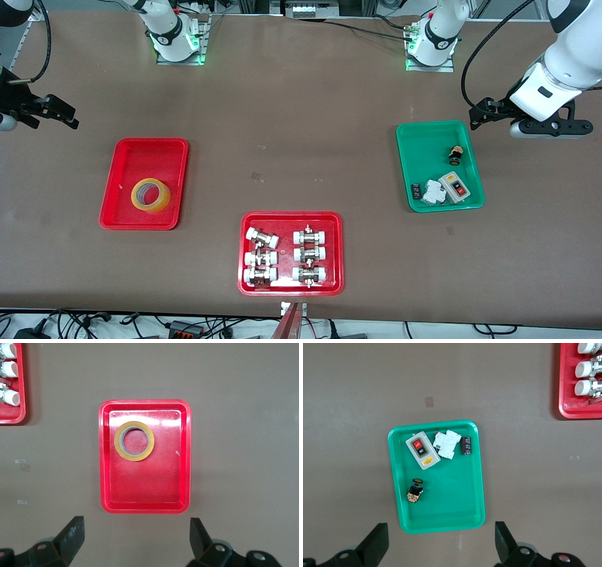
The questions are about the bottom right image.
- Teleop check — nudging the hand 200 mm forward, would it still be short of the green tray near column 443, row 506?
- yes
